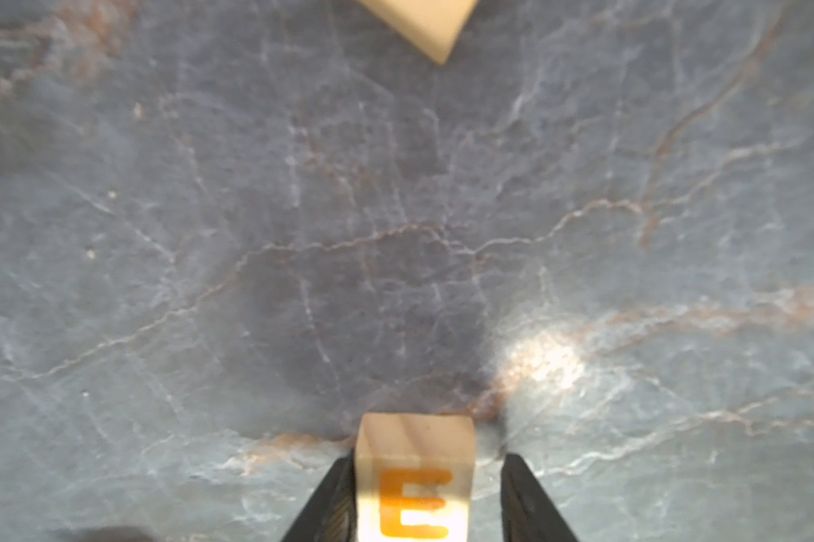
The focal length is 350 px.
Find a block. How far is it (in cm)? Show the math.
Position in the image: (414, 453)
Endpoints: (357, 478), (471, 483)
Span in the image = √((471 - 357)² + (483 - 478)²) = 114 px
True span ≈ 2.8 cm
Depth = focal length × true span / span in the image = 350 × 2.8 / 114 = 8.6 cm
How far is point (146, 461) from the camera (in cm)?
10.3
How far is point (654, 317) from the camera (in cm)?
8.6
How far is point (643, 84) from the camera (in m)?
0.068
